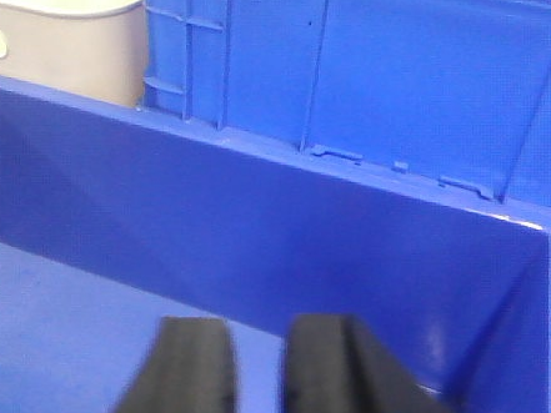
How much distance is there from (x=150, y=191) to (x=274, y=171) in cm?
10.8

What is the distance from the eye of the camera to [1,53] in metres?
0.483

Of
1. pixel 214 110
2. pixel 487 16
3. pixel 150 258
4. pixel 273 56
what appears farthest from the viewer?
pixel 150 258

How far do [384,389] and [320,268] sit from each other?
14.81 inches

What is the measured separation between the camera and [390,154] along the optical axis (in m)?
0.424

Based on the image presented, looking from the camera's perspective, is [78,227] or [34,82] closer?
[34,82]

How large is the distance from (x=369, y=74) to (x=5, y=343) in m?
0.342

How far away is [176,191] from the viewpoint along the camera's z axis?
469mm

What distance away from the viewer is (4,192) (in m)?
0.535

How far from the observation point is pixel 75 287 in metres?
0.537

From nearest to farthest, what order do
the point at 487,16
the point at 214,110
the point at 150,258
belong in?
the point at 487,16 → the point at 214,110 → the point at 150,258

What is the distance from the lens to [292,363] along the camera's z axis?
0.313ft

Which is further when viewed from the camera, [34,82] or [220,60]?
[34,82]

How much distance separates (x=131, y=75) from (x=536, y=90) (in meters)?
0.302

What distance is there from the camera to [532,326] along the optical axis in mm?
348

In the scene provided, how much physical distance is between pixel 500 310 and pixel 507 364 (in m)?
0.056

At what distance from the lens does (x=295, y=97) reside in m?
0.427

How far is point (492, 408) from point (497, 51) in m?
0.210

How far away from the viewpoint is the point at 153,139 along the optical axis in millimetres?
453

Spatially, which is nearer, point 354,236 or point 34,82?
point 354,236

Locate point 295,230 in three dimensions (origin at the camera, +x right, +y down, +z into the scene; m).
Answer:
(0.015, 0.017, 0.449)

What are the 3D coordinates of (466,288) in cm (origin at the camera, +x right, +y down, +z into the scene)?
(12.9, 5.6, 42.4)

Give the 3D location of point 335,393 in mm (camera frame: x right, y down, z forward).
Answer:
(8, 26, 88)
